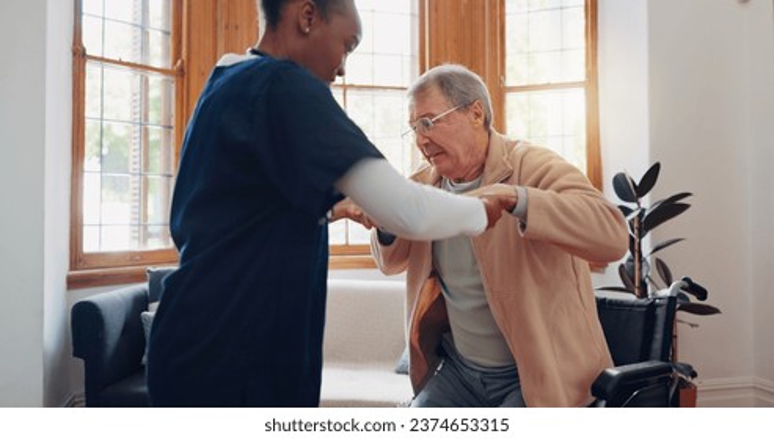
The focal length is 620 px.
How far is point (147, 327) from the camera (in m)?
2.688
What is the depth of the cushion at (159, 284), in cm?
305.1
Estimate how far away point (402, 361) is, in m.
2.848
